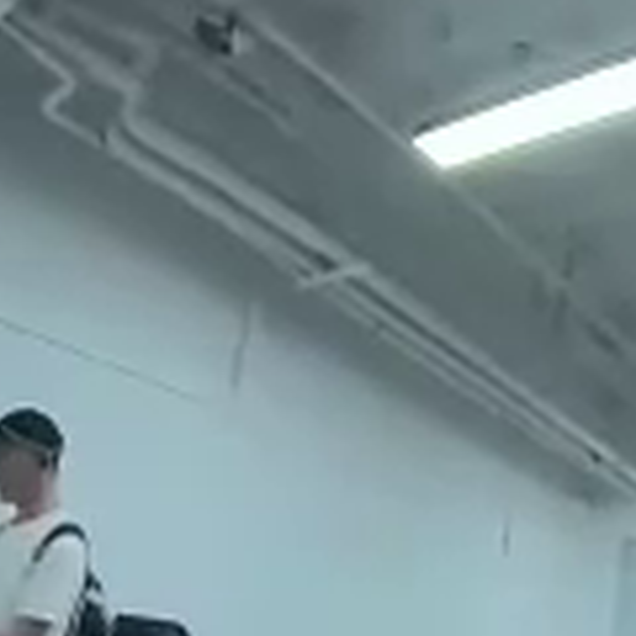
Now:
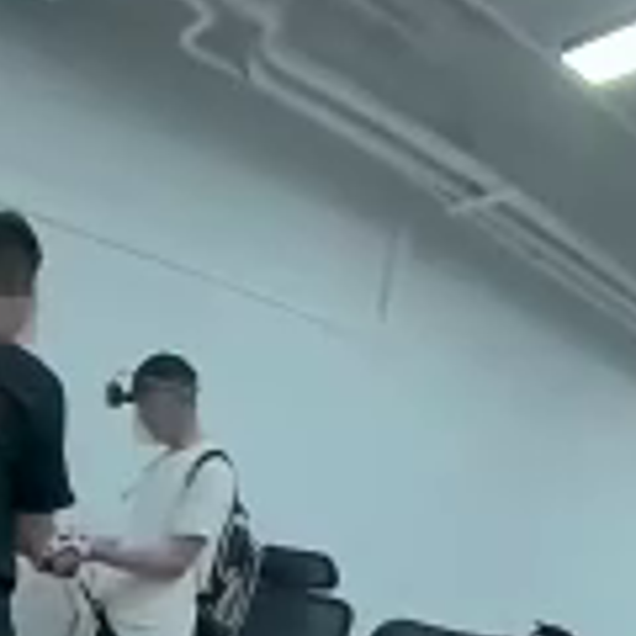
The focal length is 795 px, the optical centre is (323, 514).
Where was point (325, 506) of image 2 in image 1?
[177, 577]
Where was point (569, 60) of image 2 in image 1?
[420, 144]
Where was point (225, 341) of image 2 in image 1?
[78, 405]
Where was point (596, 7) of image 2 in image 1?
[447, 95]
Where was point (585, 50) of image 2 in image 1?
[436, 135]
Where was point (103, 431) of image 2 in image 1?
out of view
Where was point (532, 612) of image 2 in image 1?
out of view
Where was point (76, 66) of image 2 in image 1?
out of view
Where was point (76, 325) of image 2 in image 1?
out of view
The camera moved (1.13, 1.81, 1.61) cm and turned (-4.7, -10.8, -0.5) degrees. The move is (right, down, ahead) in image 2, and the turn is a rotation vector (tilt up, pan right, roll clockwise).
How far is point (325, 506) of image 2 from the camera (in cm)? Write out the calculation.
In image 1: (177, 577)
Lens distortion: small
With the camera's turn undone = (177, 577) rotated by (4.7, 10.8, 0.5) degrees = (329, 510)
Shift in x = 329 - 325 = 4 px, too small to triangulate
Estimated depth ≈ 341.8 cm
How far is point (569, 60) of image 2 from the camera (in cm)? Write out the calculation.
In image 1: (420, 144)
Lens distortion: too large to triangulate
Estimated depth ≈ 230.4 cm
